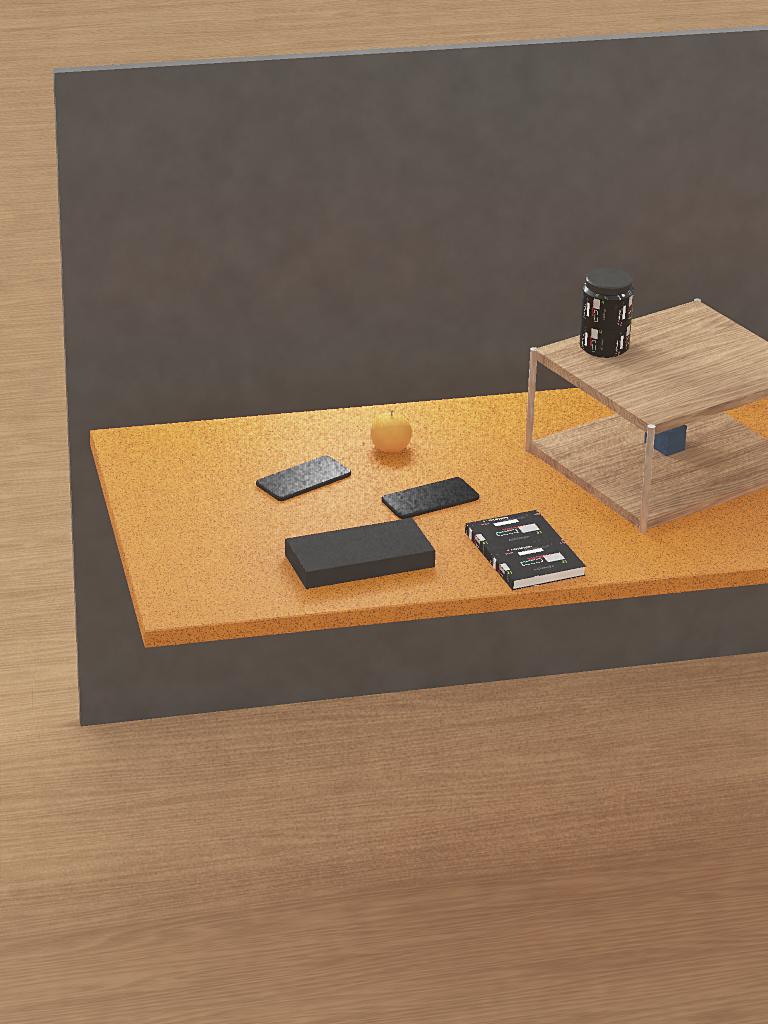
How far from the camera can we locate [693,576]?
4.097m

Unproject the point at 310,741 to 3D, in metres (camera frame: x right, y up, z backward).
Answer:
(-0.135, -0.421, -4.988)

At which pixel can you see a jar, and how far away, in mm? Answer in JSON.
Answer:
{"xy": [606, 312], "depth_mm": 4250}

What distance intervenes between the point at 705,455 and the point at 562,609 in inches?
31.95

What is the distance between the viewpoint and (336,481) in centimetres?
431.0

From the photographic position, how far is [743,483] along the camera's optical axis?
169.43 inches

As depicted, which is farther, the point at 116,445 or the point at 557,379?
the point at 557,379

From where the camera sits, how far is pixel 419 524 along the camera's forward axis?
4.204 meters

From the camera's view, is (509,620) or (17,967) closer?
(17,967)

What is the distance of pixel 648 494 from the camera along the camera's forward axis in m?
4.164

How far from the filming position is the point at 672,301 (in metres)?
4.831

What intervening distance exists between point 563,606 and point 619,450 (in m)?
0.783

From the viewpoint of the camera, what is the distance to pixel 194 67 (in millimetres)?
4406

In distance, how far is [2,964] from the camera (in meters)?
4.433

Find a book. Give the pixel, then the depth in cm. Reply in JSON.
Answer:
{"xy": [525, 549], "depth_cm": 411.4}

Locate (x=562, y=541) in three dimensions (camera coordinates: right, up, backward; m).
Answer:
(0.272, -0.045, -4.137)

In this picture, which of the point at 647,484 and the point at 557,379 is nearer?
the point at 647,484

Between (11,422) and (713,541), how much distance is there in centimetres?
226.1

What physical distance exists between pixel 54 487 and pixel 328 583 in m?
1.826
